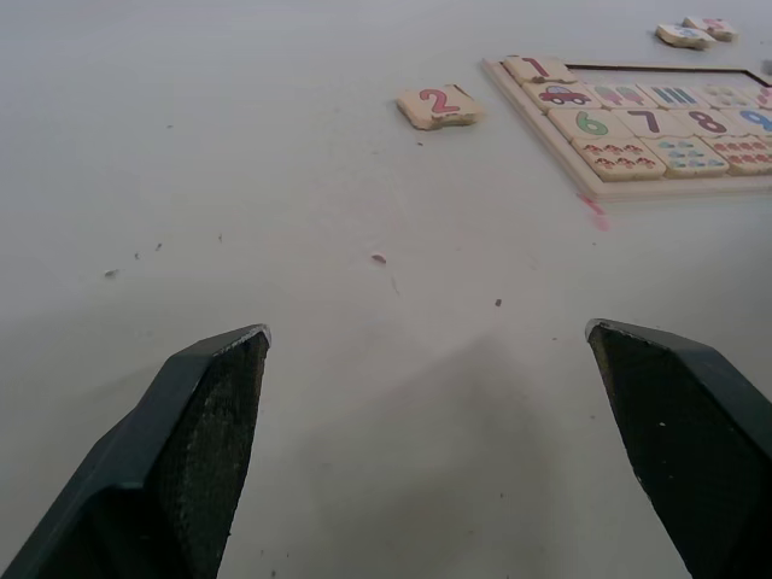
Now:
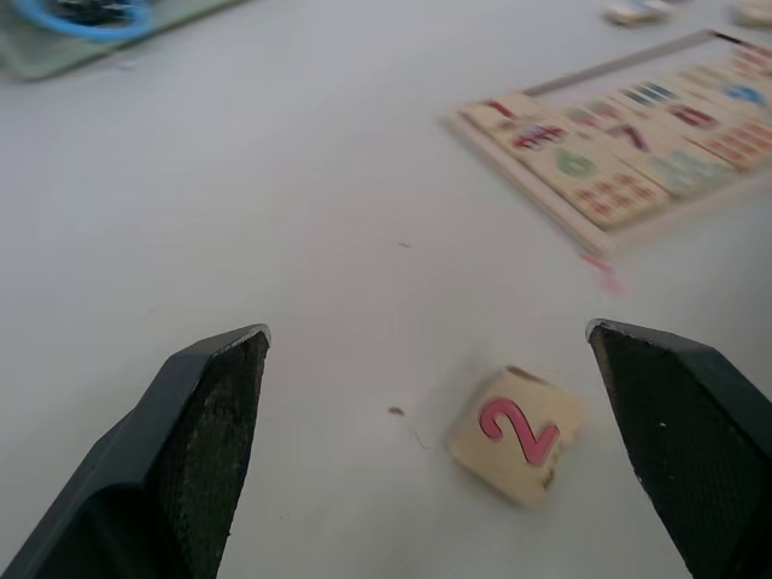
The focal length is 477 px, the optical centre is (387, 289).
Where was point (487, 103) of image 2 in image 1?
[527, 59]
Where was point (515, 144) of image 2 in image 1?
[542, 96]
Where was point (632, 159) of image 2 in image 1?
[643, 135]
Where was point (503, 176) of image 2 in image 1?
[524, 118]
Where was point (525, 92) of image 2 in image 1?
[566, 64]
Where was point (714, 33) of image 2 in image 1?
[747, 72]
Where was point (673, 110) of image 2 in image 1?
[691, 112]
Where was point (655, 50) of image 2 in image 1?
[690, 67]
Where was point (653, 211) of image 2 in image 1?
[649, 177]
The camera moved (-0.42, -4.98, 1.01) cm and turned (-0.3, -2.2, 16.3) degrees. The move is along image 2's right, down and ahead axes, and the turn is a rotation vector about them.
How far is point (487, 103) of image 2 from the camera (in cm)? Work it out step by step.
In image 1: (527, 59)
Lens distortion: small
Without the rotation = (527, 59) rotated by (0.3, 2.2, -16.3) degrees = (475, 21)
Shift in y = 21 - 103 = -82 px
Pixels from centre = 21 - 289 = -268 px
Depth = (focal length * move down - pixels from centre * move ahead) / shift = (477 * (-4.98) - (-268) * 1.01) / (-82) = (-2375.46 - (-270.68)) / (-82) = -2104.78 / (-82) = 25.7 cm
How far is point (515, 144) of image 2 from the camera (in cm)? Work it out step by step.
In image 1: (542, 96)
Lens distortion: small
Without the rotation = (542, 96) rotated by (0.3, 2.2, -16.3) degrees = (501, 52)
Shift in y = 52 - 144 = -92 px
Pixels from centre = 52 - 289 = -237 px
Depth = (focal length * move down - pixels from centre * move ahead) / shift = (477 * (-4.98) - (-237) * 1.01) / (-92) = (-2375.46 - (-239.37)) / (-92) = -2136.09 / (-92) = 23.2 cm
